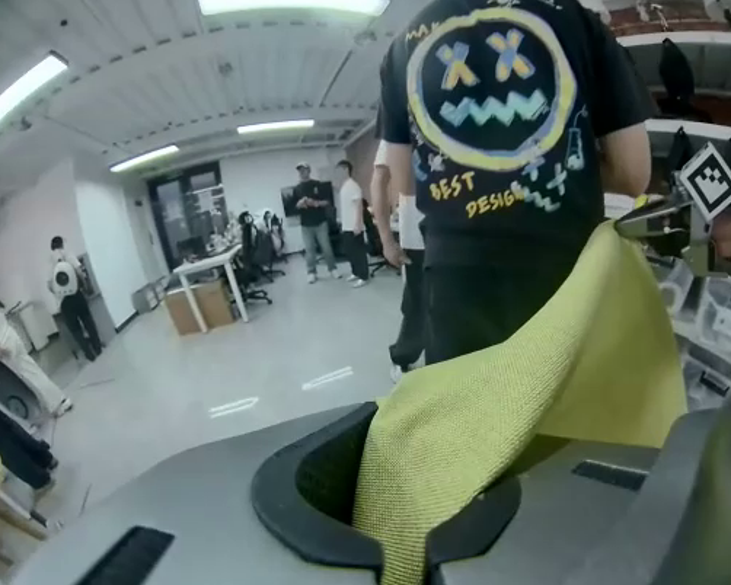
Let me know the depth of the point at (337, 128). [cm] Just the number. 387.9
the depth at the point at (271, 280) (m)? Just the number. 3.467
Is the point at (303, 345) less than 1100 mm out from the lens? no
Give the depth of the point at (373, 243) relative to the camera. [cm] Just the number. 325.0
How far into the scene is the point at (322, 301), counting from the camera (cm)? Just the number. 250.3
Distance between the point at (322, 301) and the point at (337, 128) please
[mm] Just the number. 3705
